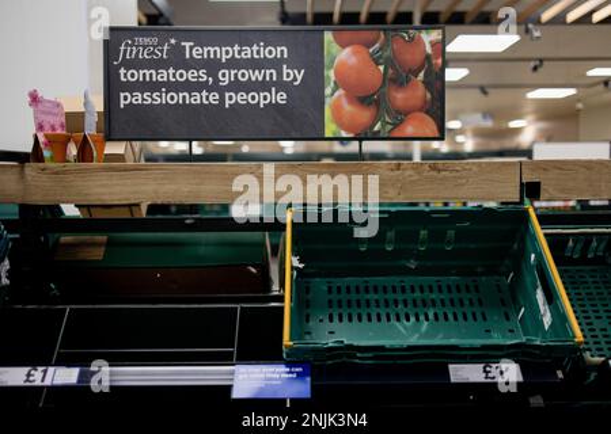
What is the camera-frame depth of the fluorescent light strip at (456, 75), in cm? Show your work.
Opposite edges: (445, 73), (469, 73)
Physical size parallel to the image plane ≈ 38.4 cm
Size in pixels = 469 - 445 = 24 px
Focal length ≈ 560 px
Depth = focal length · physical size / size in pixels = 560 · 38.4 / 24 = 896.0 cm
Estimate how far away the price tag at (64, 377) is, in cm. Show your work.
Opposite edges: (53, 376), (78, 376)
Physical size parallel to the image plane ≈ 5.1 cm
Size in pixels = 78 - 53 = 25 px
Depth = focal length · physical size / size in pixels = 560 · 5.1 / 25 = 114.2 cm
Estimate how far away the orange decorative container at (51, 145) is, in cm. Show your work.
Opposite edges: (31, 147), (68, 147)
Physical size parallel to the image plane ≈ 9.9 cm
Size in pixels = 68 - 31 = 37 px
Depth = focal length · physical size / size in pixels = 560 · 9.9 / 37 = 149.8 cm
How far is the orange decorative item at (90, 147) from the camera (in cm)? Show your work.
Opposite edges: (73, 141), (105, 141)
Physical size parallel to the image plane ≈ 9.3 cm
Size in pixels = 105 - 73 = 32 px
Depth = focal length · physical size / size in pixels = 560 · 9.3 / 32 = 162.8 cm
